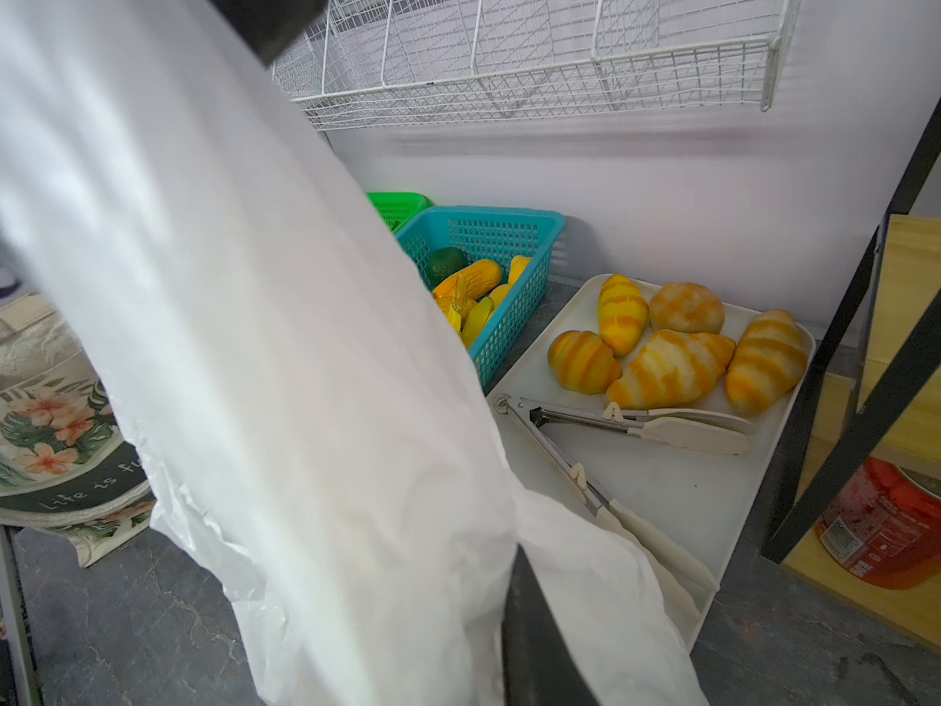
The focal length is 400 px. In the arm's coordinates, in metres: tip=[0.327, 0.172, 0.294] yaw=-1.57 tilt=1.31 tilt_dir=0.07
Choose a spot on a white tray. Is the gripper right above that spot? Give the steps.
White tray: pixel (693, 491)
Going straight down, the gripper lands: below the picture
Error right in the picture ≈ 0.137 m
Error up in the picture ≈ 0.143 m
Picture right, in the arm's axes = (cos(yaw), sin(yaw)) = (cos(-1.57), sin(-1.57)) = (0.001, -1.000)
Picture up, in the arm's axes = (-sin(yaw), cos(yaw)) = (1.000, 0.001)
Move = error right · picture right + error up · picture up = 0.137 · (0.001, -1.000) + 0.143 · (1.000, 0.001) = (0.143, -0.137) m
New position = tip + move = (0.327, 0.172) + (0.143, -0.137) = (0.470, 0.035) m
Length of the move = √(0.143² + (-0.137)²) = 0.198 m
Lined up (within 0.02 m)? 0.198 ≥ 0.02, so no
